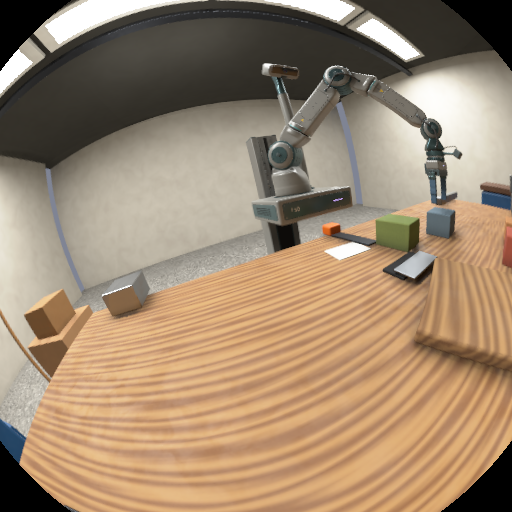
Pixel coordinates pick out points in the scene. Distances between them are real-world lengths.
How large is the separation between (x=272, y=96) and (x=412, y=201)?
449.3cm

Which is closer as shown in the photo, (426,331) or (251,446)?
(251,446)

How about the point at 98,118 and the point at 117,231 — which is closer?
the point at 98,118

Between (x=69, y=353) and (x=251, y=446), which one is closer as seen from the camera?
(x=251, y=446)

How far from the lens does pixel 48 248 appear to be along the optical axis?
2360mm

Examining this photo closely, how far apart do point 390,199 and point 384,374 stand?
555.5 centimetres

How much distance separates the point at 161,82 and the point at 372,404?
4.173 meters

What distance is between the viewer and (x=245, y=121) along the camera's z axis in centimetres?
396.2

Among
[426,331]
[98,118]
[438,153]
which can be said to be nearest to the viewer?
[426,331]

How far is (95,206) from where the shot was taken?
11.019 feet

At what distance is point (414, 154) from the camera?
9.438 ft

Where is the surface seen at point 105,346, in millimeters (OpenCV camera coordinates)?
(-329, 198, 290)

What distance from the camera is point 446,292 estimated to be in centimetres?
18.7

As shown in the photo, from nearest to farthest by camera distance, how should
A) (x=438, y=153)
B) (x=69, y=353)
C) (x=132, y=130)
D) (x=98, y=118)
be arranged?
(x=69, y=353) < (x=438, y=153) < (x=98, y=118) < (x=132, y=130)

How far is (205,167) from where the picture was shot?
158.57 inches

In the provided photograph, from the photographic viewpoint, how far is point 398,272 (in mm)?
299

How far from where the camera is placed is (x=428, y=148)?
13.28 inches

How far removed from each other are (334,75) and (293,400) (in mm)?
810

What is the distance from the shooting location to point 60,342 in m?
0.813

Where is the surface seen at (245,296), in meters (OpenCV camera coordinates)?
(-0.022, 0.085, 0.395)

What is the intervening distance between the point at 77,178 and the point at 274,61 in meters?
5.144

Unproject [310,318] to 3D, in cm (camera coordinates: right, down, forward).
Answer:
(8.7, 10.0, 28.4)

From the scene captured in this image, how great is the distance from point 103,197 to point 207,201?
2669 mm
